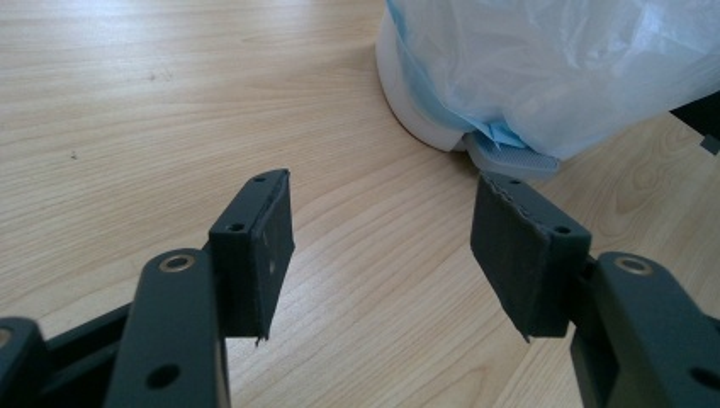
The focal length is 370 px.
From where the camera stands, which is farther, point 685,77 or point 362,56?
point 362,56

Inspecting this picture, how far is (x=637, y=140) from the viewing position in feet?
1.344

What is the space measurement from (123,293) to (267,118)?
140mm

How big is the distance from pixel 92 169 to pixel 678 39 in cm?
28.6

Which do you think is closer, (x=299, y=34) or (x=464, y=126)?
(x=464, y=126)

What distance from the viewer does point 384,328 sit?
0.616ft

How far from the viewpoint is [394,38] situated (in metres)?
0.277

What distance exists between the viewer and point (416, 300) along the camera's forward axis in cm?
20.3

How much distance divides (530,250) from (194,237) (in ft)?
0.527

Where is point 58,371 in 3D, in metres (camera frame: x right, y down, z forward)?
(-0.051, 0.028, 0.062)

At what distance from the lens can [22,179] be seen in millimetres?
177

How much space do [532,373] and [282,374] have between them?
0.437ft

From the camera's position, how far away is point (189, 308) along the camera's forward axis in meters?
0.062

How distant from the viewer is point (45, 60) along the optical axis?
225 mm

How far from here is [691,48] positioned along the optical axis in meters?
0.163

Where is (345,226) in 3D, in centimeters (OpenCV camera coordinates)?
(-0.9, 1.3, 21.8)

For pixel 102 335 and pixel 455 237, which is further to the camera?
pixel 455 237

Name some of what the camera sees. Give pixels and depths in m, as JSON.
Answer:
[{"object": "grey foot pedal", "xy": [513, 157], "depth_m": 0.257}, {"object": "white plastic bag", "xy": [551, 70], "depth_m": 0.186}]
